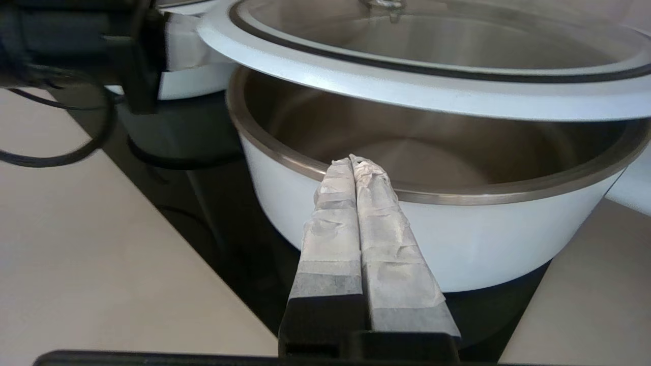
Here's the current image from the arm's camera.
Input: In three-dimensional space, how far apart are the lid at (407, 86) and point (471, 305)? Reply in plain English.
Output: A string stretched from the lid at (407, 86) to point (471, 305) would measure 6.8 inches.
Input: Can you tell if point (109, 151) is closer to the camera than the lid at (407, 86)? True or false?
Output: False.
Input: From this vantage point, how far off is point (49, 212)? Reply in plain English.
Output: Judging by eye, point (49, 212) is 13.1 inches from the camera.
Input: what is distance of point (199, 193) to the camera
Reply in plain English.
Output: The depth at point (199, 193) is 13.4 inches.
